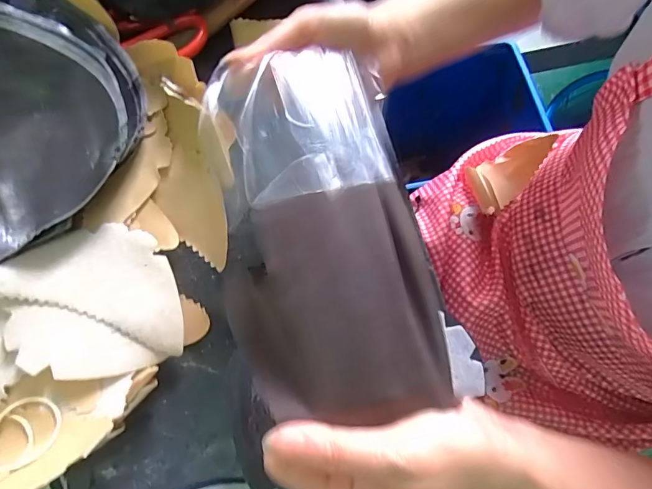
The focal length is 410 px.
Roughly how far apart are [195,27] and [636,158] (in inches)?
14.15

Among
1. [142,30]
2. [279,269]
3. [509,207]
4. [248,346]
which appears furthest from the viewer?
[509,207]

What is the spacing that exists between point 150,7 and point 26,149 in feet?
0.57

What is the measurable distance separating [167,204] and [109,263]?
0.06m

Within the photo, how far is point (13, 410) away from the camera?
0.29 meters

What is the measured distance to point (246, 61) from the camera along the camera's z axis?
0.801ft

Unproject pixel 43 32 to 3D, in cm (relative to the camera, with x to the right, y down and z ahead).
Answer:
(-21.6, -16.2, 31.3)

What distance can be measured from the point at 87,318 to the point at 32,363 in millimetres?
44

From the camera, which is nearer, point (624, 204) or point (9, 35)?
point (624, 204)

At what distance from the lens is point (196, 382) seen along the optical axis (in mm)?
306

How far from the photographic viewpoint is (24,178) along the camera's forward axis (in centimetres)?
30.7

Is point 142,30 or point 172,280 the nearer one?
point 172,280

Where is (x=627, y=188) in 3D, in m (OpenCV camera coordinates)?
(0.178, -0.033, 0.241)

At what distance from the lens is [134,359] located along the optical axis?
29.1 centimetres

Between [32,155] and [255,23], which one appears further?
[255,23]

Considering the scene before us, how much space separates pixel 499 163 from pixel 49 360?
1.465ft

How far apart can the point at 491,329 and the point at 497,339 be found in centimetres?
1.7

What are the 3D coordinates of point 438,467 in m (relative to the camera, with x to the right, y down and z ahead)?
(0.050, 0.099, 0.182)

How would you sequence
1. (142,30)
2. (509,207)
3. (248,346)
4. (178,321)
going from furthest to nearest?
1. (509,207)
2. (142,30)
3. (178,321)
4. (248,346)

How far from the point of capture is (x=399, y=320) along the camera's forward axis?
0.667ft

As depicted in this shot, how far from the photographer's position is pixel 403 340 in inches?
7.91

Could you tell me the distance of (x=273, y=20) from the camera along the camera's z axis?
15.44 inches

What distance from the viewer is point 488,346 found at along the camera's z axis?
39.9 cm
